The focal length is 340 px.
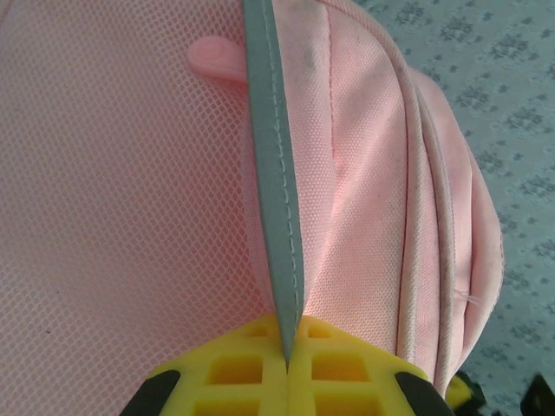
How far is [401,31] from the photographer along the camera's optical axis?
2.028 ft

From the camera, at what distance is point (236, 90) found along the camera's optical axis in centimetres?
11.6

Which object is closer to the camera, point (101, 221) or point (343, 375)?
point (343, 375)

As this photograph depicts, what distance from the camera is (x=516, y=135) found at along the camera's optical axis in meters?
0.560

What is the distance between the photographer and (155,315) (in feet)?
0.346

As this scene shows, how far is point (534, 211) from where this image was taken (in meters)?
0.579

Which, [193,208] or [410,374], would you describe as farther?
[193,208]

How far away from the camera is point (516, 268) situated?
62.6cm

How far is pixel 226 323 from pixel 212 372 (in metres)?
0.040

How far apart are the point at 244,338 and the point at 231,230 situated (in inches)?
1.63

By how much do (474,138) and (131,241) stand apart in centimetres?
64.3

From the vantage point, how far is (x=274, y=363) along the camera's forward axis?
66 millimetres

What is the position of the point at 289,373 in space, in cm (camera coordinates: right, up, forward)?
(0.1, -3.1, 6.3)

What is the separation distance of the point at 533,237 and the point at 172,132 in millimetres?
682

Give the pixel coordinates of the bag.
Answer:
[382,173]

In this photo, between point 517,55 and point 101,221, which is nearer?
point 101,221

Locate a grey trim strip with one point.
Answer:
(276, 173)

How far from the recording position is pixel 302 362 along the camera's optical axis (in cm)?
6.6

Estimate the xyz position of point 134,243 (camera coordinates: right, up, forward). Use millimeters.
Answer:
(-47, -11, 109)
